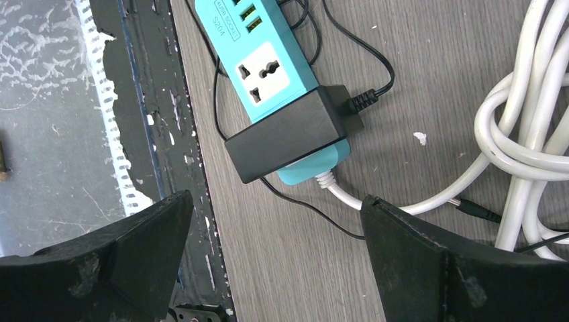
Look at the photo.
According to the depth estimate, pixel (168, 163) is 30 cm from the camera.
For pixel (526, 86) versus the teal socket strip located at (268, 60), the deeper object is the teal socket strip located at (268, 60).
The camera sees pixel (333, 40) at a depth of 21 cm.
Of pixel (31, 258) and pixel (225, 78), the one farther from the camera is pixel (225, 78).
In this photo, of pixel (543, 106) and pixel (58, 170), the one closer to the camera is pixel (543, 106).
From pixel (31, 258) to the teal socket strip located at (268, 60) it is 17 cm.
